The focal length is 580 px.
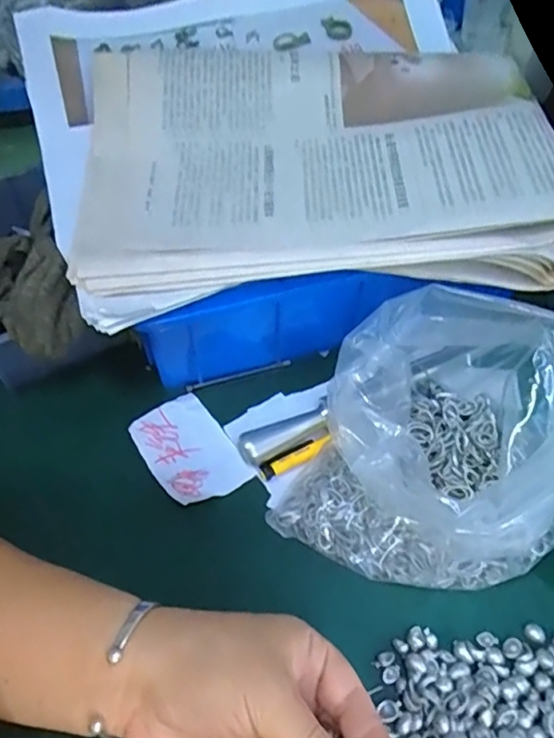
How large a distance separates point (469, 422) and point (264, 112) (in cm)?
23.5

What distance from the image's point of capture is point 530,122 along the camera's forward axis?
36.3cm

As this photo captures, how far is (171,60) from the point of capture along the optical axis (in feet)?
1.34

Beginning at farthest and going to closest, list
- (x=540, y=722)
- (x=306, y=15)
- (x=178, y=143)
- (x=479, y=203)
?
(x=306, y=15) > (x=178, y=143) > (x=479, y=203) > (x=540, y=722)

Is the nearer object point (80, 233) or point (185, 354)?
point (80, 233)

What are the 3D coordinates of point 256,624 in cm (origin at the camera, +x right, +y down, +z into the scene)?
(-0.9, 11.3, 24.4)

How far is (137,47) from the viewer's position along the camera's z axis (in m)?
0.42

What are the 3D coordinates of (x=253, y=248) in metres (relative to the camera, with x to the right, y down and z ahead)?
(-0.013, -0.063, 0.326)

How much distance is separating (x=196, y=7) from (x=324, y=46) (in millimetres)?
93

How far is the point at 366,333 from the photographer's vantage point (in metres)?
0.34

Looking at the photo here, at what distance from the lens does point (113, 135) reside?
1.277 feet

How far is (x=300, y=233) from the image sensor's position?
32.9 cm

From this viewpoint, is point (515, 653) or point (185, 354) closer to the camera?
point (515, 653)

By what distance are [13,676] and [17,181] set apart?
1.107ft

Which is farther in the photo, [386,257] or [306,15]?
[306,15]

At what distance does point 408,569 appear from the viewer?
315 mm

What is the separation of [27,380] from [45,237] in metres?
0.09

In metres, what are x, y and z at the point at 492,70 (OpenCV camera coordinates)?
(0.142, -0.193, 0.404)

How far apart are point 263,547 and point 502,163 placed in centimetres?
26.0

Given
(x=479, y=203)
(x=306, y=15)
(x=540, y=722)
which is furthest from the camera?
(x=306, y=15)

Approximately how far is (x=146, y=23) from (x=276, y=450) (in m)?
0.31

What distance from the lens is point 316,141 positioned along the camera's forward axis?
14.78 inches

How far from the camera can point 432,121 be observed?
0.38 m
